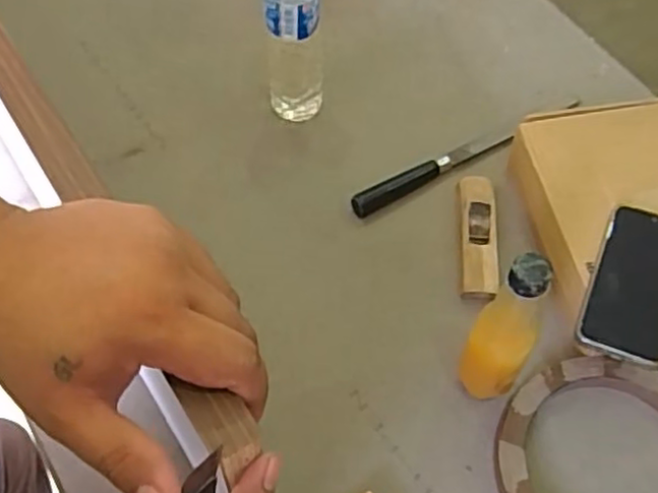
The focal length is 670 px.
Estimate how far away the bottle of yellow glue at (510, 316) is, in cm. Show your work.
Edges: (545, 258), (471, 396)
Physical size ≈ 13.4 cm
Apparent size = sqrt((545 - 471)^2 + (396 - 258)^2) = 157 px
Distance from the camera = focal length * physical size / apparent size = 670 * 13.4 / 157 = 57.2 cm
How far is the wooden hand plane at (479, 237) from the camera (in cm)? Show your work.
Edges: (476, 176), (481, 299)
Physical size ≈ 13.2 cm
Apparent size = sqrt((481 - 476)^2 + (299 - 176)^2) = 123 px
Distance from the camera = focal length * physical size / apparent size = 670 * 13.2 / 123 = 71.9 cm
